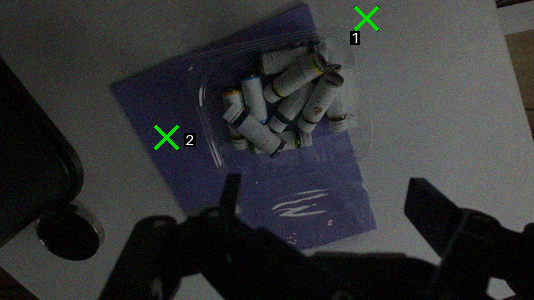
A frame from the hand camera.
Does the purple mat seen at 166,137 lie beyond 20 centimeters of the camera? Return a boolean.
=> true
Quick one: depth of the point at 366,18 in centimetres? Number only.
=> 34.2
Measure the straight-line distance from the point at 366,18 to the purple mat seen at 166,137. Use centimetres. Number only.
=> 28.4
